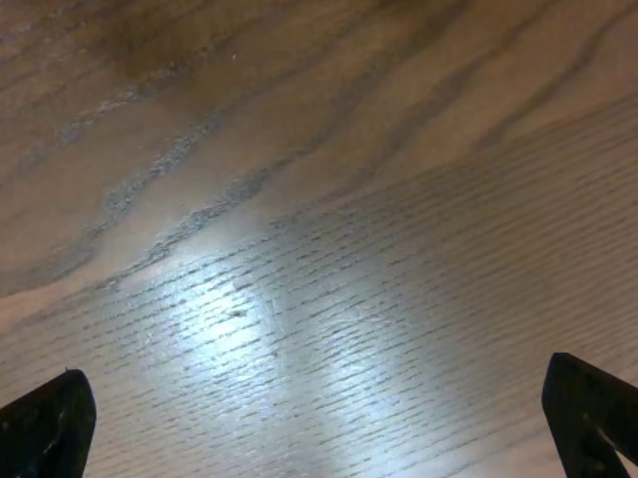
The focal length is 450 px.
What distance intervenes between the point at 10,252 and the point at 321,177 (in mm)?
117

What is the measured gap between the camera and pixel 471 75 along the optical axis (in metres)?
0.152

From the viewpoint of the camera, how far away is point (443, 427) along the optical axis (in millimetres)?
218

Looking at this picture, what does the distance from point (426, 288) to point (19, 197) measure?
0.155m

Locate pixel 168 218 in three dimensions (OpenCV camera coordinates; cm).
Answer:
(-5.4, -0.8, 16.1)

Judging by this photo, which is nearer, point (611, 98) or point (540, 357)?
point (611, 98)

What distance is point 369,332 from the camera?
190 millimetres

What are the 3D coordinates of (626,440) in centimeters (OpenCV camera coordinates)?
(5.0, 3.2, 7.3)

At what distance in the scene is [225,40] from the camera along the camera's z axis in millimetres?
139

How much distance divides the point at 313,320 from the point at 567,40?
0.136 metres

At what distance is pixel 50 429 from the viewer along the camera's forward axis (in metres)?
0.079

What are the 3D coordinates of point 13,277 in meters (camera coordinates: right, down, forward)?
(-0.115, 0.014, 0.164)

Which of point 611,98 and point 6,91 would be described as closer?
point 6,91

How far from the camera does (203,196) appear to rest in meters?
0.159

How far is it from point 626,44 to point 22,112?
202mm

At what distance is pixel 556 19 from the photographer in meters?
0.147

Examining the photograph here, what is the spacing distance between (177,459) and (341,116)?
17.4 centimetres

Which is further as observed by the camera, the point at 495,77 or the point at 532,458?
the point at 532,458

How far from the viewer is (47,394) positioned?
8.0 centimetres

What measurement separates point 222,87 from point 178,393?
0.130 m

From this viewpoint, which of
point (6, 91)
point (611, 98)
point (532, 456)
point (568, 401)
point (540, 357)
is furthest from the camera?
point (532, 456)

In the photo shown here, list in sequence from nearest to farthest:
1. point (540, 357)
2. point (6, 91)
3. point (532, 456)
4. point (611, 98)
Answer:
1. point (6, 91)
2. point (611, 98)
3. point (540, 357)
4. point (532, 456)

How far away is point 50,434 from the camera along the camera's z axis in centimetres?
7.9
